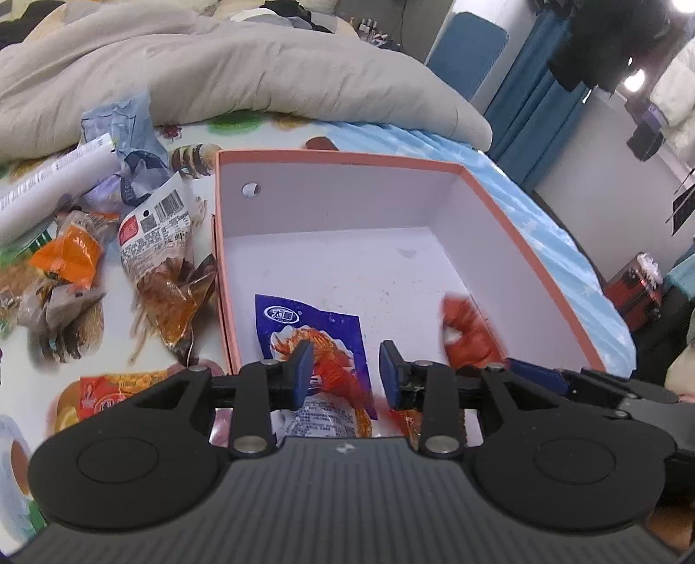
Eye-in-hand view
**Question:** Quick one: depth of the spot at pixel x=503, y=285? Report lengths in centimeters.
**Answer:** 35.5

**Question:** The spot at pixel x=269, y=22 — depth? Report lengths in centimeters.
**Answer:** 77.3

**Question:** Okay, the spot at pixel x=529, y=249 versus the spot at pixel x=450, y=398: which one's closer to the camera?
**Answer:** spot at pixel x=450, y=398

